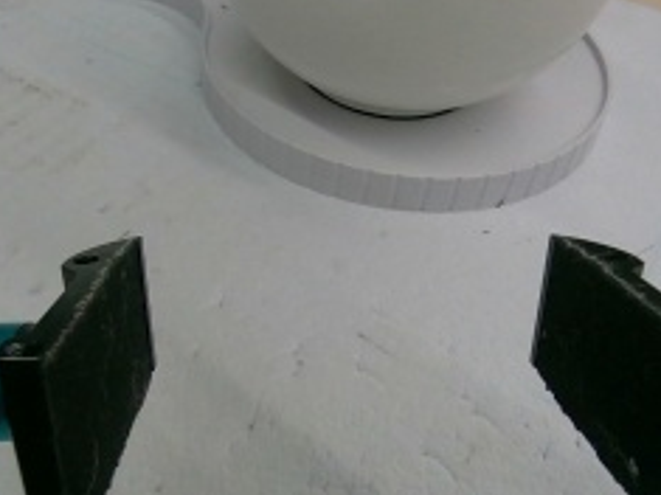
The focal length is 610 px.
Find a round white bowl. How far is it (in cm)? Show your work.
Position in the image: (420, 49)
Endpoints: (262, 45), (572, 45)
Size in pixels = 572 − 262 = 310 px
True size ≈ 9.7 cm
Distance = focal length × true size / size in pixels = 610 × 9.7 / 310 = 19.1 cm
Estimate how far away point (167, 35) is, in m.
0.274
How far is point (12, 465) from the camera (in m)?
0.148
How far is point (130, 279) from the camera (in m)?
0.102
